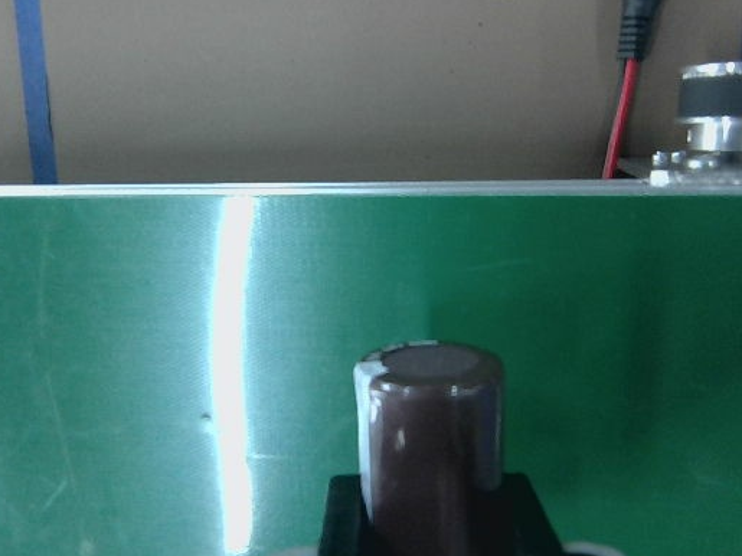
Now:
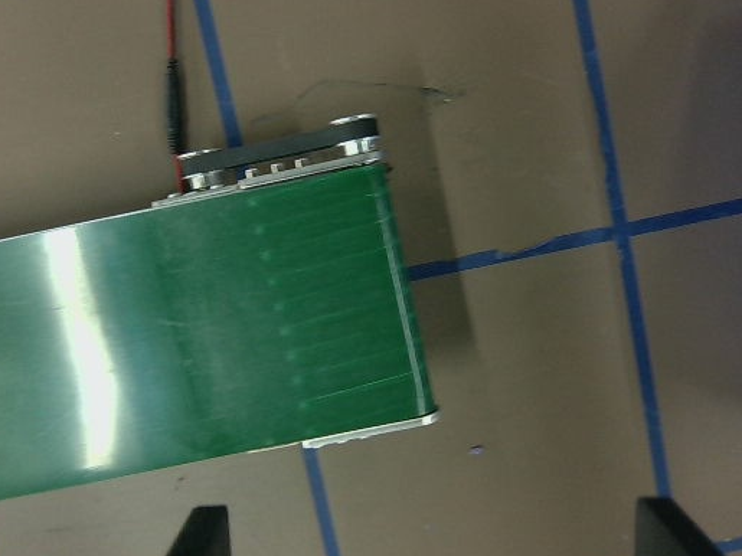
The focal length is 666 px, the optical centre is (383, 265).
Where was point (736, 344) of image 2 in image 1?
out of view
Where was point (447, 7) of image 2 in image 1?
out of view
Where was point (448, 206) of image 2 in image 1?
out of view
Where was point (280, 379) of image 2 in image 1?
out of view
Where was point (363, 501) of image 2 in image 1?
out of view
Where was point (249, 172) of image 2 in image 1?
out of view
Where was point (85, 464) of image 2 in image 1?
out of view
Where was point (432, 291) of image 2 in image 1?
out of view
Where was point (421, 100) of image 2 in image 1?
out of view
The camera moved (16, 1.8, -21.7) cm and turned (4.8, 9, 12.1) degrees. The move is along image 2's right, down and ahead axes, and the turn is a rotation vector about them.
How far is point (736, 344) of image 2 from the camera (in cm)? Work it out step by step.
In image 1: out of view, so can't triangulate
Depth by eye ≈ 45.7 cm
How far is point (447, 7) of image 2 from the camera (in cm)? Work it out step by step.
In image 1: out of view, so can't triangulate
Depth by eye ≈ 42.6 cm
